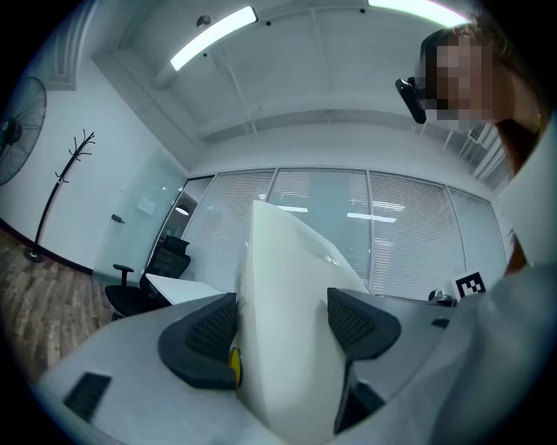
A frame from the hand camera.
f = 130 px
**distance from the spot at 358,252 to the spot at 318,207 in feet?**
approximately 1.8 feet

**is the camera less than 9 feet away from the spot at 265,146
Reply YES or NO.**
YES

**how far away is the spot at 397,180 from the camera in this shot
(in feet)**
approximately 3.5 feet

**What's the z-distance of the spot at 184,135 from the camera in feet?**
approximately 6.6 feet

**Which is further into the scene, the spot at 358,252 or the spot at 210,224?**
the spot at 210,224

